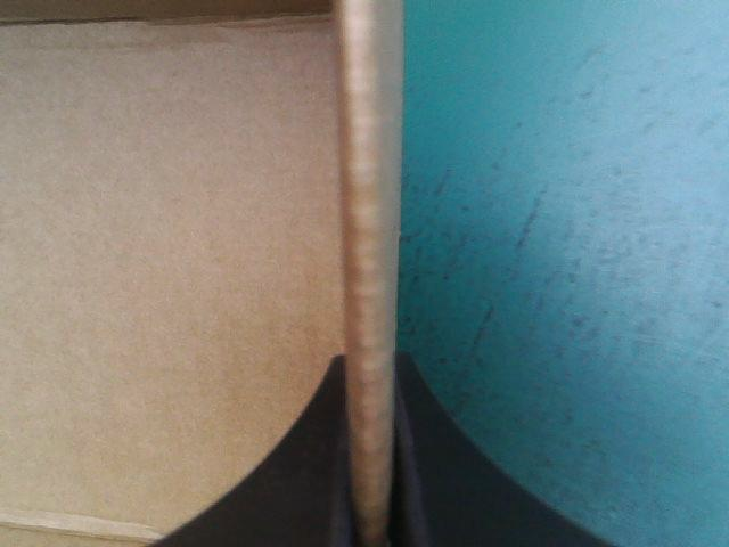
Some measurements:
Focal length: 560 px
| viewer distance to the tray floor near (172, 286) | 7.0 inches |
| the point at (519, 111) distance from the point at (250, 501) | 9.6 inches |
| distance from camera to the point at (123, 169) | 6.8 inches |
